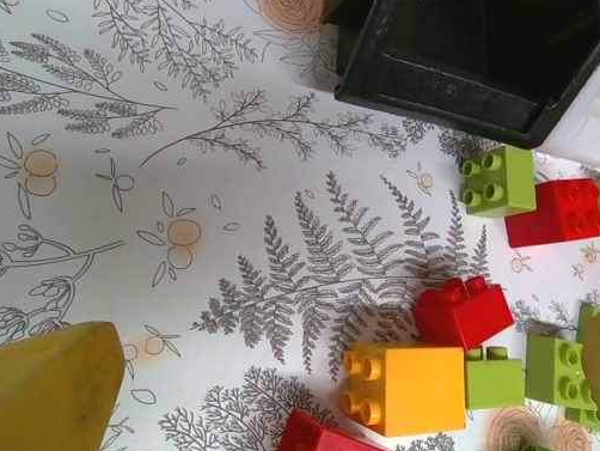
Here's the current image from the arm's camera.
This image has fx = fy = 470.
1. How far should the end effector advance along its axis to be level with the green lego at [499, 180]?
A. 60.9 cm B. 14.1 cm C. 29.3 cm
B
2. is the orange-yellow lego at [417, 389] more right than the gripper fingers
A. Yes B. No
A
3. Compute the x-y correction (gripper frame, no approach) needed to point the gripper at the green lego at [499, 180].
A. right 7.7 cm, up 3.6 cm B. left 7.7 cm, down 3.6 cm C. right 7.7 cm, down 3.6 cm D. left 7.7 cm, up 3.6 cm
C
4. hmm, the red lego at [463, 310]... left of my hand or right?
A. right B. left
A
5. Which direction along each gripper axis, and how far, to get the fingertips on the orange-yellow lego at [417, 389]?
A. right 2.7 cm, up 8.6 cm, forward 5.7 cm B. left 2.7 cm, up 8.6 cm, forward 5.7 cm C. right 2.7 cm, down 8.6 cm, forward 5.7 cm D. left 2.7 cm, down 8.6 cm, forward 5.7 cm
C
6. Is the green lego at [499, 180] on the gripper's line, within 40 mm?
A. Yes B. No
B
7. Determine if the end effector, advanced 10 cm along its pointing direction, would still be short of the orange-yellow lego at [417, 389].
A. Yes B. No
B
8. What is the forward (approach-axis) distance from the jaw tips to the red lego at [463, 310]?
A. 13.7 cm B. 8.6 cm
B
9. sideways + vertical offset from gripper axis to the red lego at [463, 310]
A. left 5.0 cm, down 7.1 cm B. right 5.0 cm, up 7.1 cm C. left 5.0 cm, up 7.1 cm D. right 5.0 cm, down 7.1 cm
D
